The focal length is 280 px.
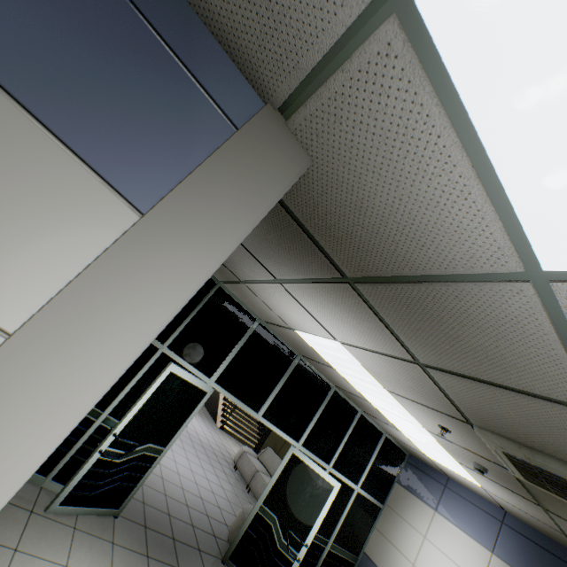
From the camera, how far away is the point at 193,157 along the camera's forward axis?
1.03 m

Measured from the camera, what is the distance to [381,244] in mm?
1409

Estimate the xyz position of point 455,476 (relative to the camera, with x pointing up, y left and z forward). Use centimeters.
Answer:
(-356, -318, 523)

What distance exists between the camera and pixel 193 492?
5.86m

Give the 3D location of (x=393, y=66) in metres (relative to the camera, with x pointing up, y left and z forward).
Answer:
(0.60, -0.31, 0.79)

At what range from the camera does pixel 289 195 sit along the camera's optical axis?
1560mm

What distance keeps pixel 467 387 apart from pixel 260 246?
190 cm

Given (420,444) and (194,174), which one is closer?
(194,174)

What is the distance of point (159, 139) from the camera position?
38.4 inches

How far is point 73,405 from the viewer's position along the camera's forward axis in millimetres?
838

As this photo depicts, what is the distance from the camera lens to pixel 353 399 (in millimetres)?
5426

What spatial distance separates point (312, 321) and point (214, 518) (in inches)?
199

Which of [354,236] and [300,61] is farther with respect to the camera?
[354,236]

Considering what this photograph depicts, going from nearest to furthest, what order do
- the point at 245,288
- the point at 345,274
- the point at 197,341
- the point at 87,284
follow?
1. the point at 87,284
2. the point at 345,274
3. the point at 245,288
4. the point at 197,341

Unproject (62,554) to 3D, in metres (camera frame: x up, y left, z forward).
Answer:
(-2.72, 2.22, 2.85)

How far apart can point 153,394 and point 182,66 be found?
12.2 ft

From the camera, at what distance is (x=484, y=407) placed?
2.16 meters

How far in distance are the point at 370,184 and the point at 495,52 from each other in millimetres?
542

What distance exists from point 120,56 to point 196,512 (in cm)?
667

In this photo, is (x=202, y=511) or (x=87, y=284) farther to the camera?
(x=202, y=511)

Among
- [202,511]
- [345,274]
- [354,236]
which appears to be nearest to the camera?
[354,236]

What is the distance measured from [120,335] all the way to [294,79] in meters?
1.05

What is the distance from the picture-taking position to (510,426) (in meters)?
2.14
